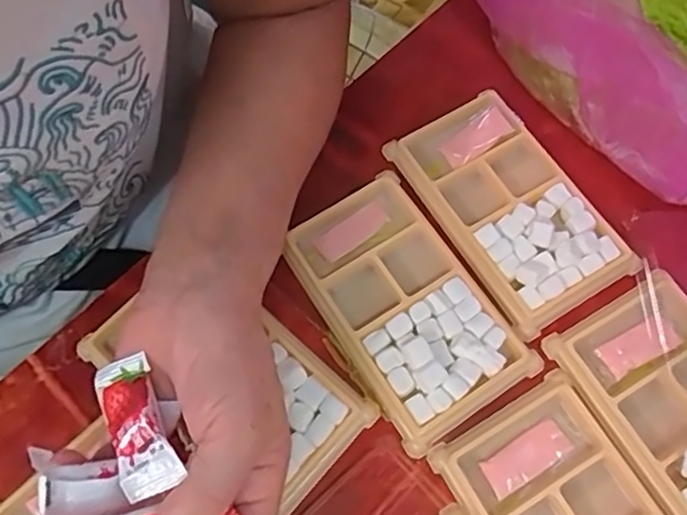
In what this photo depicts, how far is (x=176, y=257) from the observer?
28.4cm

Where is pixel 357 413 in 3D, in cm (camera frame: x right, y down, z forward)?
(0.7, 7.5, 31.0)

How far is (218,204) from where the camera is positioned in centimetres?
29.5

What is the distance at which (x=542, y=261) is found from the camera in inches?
13.16

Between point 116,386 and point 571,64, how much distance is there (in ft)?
0.932

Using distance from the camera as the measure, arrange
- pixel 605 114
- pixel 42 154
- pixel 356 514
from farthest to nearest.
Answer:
pixel 605 114 > pixel 356 514 > pixel 42 154

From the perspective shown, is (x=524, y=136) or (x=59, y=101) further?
(x=524, y=136)

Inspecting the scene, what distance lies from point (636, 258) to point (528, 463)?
122 millimetres

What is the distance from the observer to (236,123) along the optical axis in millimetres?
317

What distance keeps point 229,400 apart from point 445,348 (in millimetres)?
118

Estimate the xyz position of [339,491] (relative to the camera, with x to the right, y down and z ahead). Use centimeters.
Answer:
(-0.1, 10.9, 30.4)

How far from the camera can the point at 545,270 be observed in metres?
0.332

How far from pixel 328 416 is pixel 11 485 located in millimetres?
155

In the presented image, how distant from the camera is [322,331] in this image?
0.339m

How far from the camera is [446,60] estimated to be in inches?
15.90

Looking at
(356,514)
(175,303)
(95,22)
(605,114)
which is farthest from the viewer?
(605,114)

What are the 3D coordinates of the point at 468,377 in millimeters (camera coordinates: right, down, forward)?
(62, 59, 315)

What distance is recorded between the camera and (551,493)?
0.950 feet

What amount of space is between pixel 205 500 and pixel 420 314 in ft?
0.447

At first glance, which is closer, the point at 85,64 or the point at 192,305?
the point at 85,64

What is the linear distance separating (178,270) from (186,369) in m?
0.044

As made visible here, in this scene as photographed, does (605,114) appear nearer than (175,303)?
No

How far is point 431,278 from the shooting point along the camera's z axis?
34.6 cm
